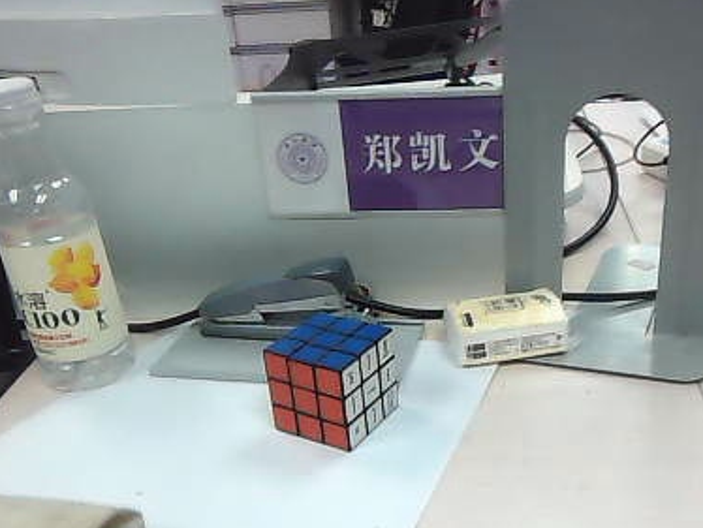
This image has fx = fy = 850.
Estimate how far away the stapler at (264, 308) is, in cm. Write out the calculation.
True size ≈ 12.5 cm
Opposite edges: (199, 327), (353, 283)
Apparent size = √((353 − 199)² + (327 − 283)²) = 160 px
Distance from the camera = focal length × true size ÷ apparent size = 850 × 12.5 ÷ 160 = 66.4 cm
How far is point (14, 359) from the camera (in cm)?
64.0
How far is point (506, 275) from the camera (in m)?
0.62
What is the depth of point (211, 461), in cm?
51.0
